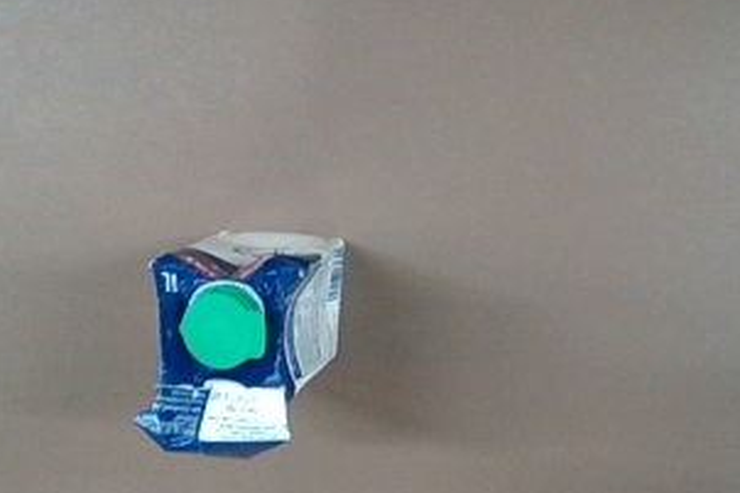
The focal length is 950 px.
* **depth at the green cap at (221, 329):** 37.0 centimetres
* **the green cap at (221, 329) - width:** 3.4 centimetres
